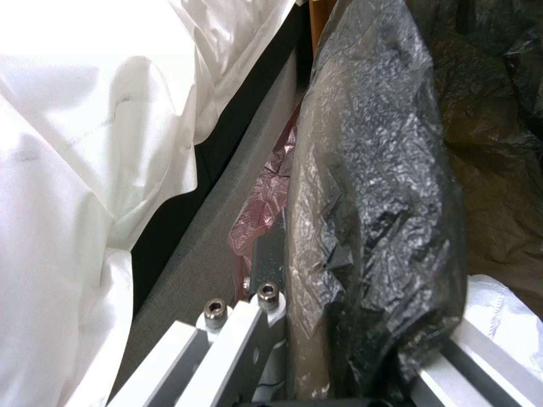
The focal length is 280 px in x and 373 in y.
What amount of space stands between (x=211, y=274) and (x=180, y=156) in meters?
0.282

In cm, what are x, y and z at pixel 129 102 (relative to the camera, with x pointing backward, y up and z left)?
(-28.2, 7.9, 14.4)

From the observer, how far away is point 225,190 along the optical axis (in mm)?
585

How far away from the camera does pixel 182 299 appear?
516 mm

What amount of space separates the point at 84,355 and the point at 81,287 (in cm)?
4.9

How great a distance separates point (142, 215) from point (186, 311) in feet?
0.829

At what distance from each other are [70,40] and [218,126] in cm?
29.3

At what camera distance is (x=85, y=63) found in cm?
25.4

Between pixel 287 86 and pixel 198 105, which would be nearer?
pixel 198 105

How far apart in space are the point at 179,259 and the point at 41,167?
300mm

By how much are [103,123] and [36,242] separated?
0.099 metres

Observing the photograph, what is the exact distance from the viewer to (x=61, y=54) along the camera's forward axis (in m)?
0.245

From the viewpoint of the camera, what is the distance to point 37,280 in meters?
0.213

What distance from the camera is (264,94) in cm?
69.7

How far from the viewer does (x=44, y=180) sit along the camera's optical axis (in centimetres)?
22.6

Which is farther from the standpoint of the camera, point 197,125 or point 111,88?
point 197,125

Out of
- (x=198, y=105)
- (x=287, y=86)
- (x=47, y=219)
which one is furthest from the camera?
(x=287, y=86)

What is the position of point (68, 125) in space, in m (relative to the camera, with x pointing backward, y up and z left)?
(-0.250, 0.055, 0.183)

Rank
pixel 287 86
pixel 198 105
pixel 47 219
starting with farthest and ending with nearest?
1. pixel 287 86
2. pixel 198 105
3. pixel 47 219

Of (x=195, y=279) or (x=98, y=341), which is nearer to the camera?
(x=98, y=341)

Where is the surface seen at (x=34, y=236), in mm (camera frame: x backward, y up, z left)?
(-214, -18, 183)

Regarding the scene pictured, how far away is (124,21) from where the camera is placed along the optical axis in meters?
0.290

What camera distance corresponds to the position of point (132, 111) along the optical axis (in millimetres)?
286
